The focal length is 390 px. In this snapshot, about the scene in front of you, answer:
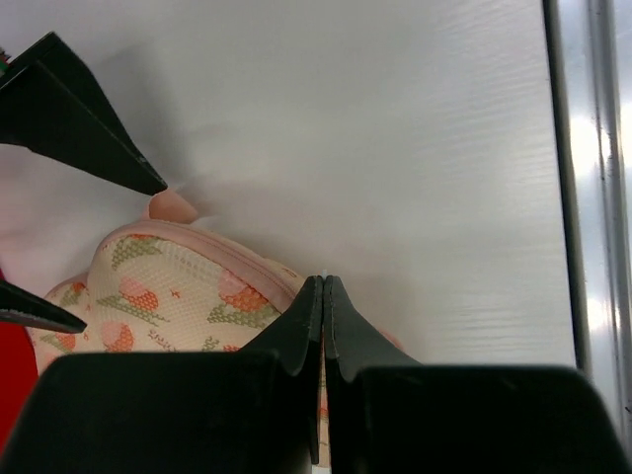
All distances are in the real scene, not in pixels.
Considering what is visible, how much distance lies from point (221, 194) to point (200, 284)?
2.87 inches

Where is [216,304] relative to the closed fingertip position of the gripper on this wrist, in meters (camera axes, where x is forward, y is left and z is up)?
(0.043, 0.053, -0.014)

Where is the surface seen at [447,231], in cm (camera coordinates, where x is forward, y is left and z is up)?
(19.9, -6.6, 0.3)

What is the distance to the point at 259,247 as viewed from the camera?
24.3cm

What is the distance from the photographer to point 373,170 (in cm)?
20.4

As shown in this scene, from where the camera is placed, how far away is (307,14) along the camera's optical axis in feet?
0.641

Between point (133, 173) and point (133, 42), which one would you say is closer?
point (133, 173)

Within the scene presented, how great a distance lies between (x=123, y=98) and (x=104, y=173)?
0.222ft

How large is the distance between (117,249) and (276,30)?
143 millimetres

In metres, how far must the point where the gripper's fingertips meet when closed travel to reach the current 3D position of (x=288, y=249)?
0.089

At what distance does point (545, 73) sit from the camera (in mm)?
167

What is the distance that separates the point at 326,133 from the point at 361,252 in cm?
6.8

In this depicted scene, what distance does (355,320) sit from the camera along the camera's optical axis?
0.100 meters

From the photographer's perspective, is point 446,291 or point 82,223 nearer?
point 446,291

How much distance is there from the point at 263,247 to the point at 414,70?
131 mm

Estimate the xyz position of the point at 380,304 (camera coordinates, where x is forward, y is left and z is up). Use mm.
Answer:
(224, -35, -39)

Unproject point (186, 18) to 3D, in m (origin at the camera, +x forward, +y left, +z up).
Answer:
(0.219, 0.078, 0.126)

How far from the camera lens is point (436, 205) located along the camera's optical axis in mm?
198

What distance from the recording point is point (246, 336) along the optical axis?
0.197 meters

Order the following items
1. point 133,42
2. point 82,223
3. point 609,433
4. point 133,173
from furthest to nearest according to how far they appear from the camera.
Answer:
point 82,223, point 133,42, point 133,173, point 609,433

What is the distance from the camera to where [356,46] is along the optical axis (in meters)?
0.191

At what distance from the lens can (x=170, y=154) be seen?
0.813 feet

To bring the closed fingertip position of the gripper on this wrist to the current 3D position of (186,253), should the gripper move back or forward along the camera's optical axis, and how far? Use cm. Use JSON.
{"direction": "forward", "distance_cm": 3.8}

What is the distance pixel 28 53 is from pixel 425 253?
0.209 meters

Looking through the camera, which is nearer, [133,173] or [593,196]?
[593,196]

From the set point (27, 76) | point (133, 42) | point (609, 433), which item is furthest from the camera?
point (133, 42)

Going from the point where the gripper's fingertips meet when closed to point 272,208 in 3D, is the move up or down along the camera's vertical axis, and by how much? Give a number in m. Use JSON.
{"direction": "up", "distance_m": 0.036}
